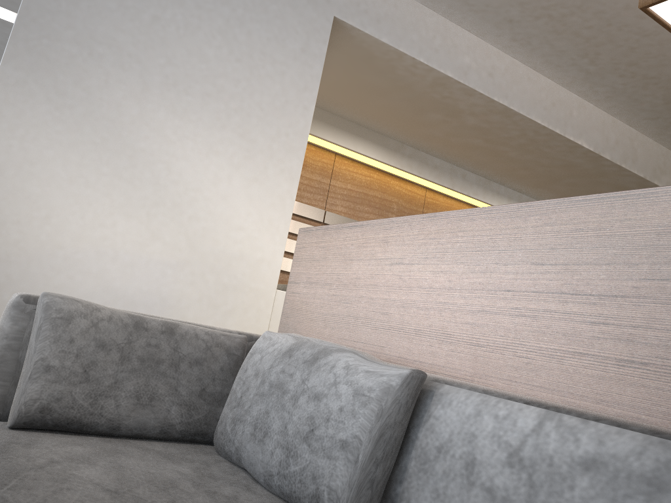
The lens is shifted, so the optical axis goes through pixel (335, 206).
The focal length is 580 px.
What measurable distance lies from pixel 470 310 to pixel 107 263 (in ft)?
4.88

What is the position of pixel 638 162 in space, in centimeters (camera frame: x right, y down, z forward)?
(218, -31, 416)

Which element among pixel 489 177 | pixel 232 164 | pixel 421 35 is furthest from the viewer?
pixel 489 177

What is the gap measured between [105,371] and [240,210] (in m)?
1.20

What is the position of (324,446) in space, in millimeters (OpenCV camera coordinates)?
(-21, 436, 1049)

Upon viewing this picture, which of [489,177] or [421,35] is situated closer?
[421,35]

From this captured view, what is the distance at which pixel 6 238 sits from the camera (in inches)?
79.8

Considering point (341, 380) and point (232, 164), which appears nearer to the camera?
point (341, 380)

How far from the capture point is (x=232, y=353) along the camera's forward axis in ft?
5.19

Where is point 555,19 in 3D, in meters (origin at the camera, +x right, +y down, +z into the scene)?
(1.17, -0.99, 3.08)

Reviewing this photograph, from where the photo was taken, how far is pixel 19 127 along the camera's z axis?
2077 millimetres

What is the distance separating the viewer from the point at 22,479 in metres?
0.95

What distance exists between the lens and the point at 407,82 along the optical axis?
3408 millimetres

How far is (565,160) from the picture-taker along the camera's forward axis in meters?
4.15

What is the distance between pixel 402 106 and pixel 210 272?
1897 mm

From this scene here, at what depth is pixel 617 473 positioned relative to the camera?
0.74 metres

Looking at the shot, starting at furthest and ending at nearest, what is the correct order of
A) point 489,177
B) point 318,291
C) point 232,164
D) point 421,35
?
point 489,177, point 421,35, point 232,164, point 318,291

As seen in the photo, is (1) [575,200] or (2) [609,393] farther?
(1) [575,200]

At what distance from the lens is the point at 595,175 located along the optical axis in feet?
14.2

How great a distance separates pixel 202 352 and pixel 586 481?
3.34 feet

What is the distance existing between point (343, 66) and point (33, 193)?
187 centimetres

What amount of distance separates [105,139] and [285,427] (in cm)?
151

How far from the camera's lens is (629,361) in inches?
36.9
